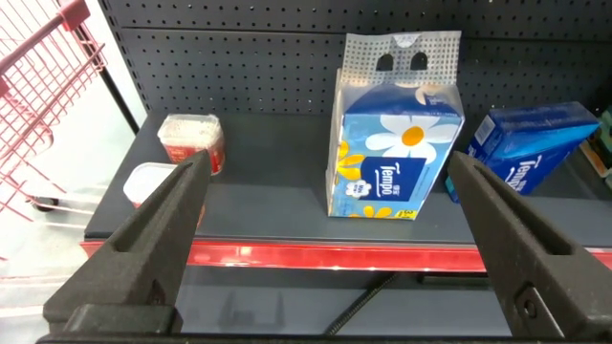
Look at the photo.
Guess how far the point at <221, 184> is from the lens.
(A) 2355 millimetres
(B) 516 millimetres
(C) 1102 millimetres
(B) 516 millimetres

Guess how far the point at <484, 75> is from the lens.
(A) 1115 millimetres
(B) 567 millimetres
(B) 567 millimetres

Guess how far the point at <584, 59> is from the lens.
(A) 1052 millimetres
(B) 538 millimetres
(B) 538 millimetres

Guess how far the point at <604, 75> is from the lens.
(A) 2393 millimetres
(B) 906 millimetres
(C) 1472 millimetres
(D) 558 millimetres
(D) 558 millimetres

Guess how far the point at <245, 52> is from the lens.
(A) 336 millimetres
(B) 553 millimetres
(B) 553 millimetres

